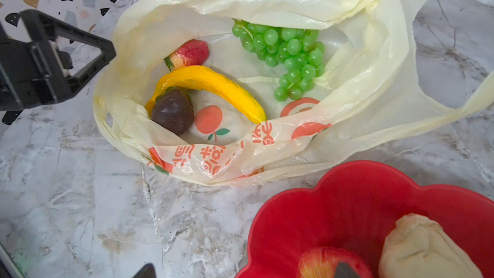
Prompt: Quick one: tapping the red apple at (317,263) to move it nearer the strawberry at (192,54). left or right side, as seen in the image? Format: JSON
Response: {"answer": "right"}

Prompt: If you rotated this photo by 180 degrees, would the red apple be the higher of the two, compared with the yellow banana? Format: JSON
Response: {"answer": "yes"}

Prompt: To narrow the gap between the strawberry at (192,54) and the red apple by nudging only the red apple, which side of the red apple do you touch, left or right, in the camera's view? Format: JSON
Response: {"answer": "right"}

Prompt: In standard image coordinates, where y grows downward, which of the yellow banana or the red apple has the larger y value? Format: JSON
Response: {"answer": "the red apple"}

